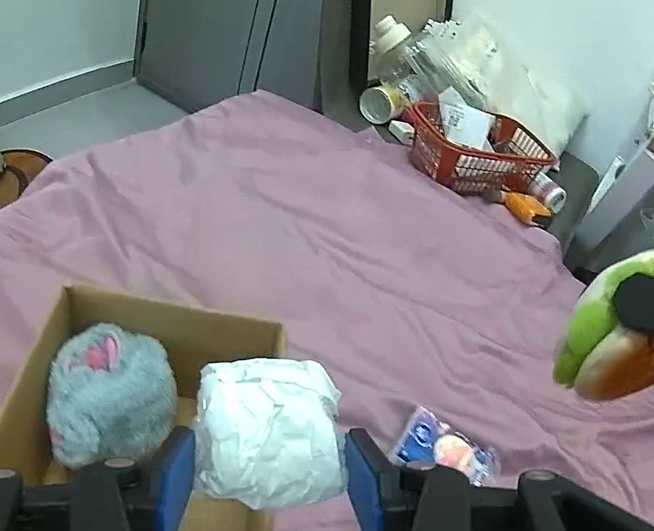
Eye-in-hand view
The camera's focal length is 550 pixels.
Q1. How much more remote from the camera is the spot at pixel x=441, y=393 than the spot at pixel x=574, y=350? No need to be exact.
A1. 29 cm

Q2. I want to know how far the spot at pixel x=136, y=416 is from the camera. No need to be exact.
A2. 31 cm

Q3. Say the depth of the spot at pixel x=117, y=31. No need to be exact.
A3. 153 cm

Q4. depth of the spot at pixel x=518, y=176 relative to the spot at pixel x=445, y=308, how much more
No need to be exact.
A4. 23 cm

